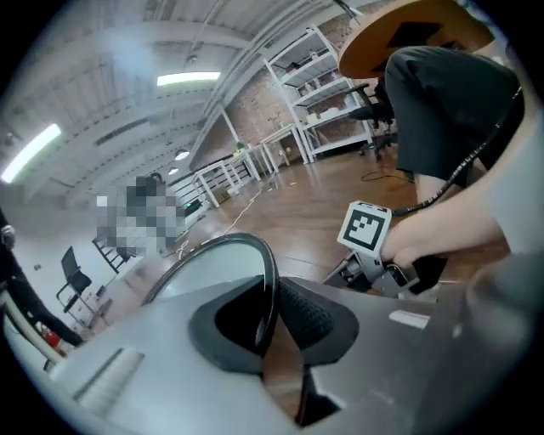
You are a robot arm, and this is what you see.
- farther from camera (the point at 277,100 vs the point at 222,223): point at 277,100
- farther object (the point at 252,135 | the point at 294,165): point at 252,135
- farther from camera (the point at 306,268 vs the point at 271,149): point at 271,149
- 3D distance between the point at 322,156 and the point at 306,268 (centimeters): 243
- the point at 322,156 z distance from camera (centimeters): 228
